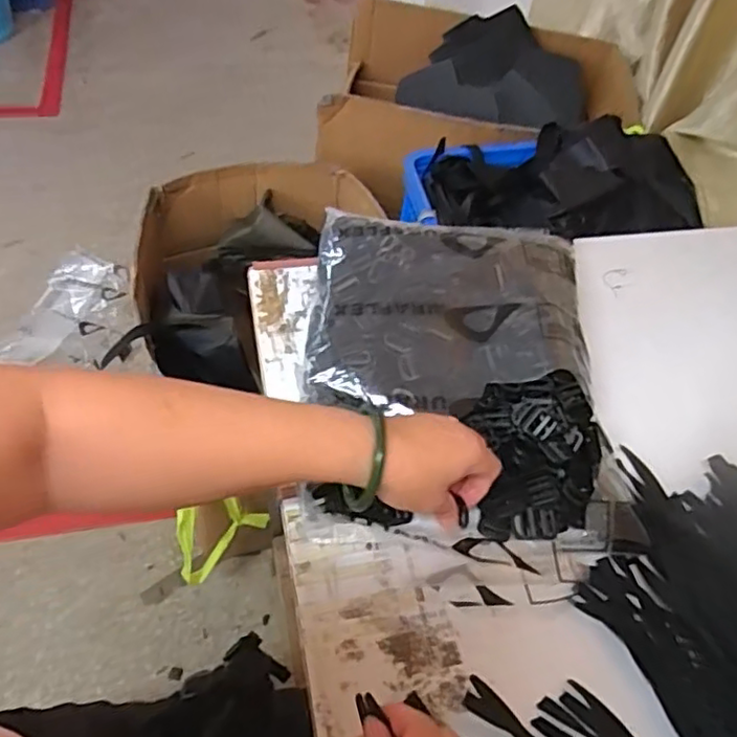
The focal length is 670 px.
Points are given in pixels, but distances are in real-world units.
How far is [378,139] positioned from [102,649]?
3.314 feet

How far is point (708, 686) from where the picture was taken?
0.46 metres

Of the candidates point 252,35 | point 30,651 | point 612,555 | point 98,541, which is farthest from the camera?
point 252,35

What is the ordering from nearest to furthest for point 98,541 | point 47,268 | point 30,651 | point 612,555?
point 612,555, point 30,651, point 98,541, point 47,268

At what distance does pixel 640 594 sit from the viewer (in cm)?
50.4

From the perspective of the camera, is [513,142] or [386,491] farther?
[513,142]

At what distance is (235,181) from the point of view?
118.2 centimetres

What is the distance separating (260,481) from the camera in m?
0.41

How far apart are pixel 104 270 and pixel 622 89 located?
3.964 feet

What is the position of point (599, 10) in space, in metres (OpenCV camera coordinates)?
(0.462, -0.716, 1.334)

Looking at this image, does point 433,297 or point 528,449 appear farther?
point 433,297

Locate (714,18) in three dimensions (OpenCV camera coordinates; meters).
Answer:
(0.594, -0.601, 1.144)

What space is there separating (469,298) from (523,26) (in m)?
1.03

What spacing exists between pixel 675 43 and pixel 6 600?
1.47 m

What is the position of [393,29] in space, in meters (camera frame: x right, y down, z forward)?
(0.052, -0.719, 1.414)

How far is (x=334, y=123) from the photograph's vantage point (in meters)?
1.21

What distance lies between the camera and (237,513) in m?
1.03

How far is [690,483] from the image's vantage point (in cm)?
58.2

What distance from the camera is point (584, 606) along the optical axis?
1.643 feet

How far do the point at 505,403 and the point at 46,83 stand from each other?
187.9cm

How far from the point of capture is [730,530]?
528mm

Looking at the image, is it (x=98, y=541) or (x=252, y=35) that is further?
(x=252, y=35)

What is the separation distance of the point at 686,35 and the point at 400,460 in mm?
1022
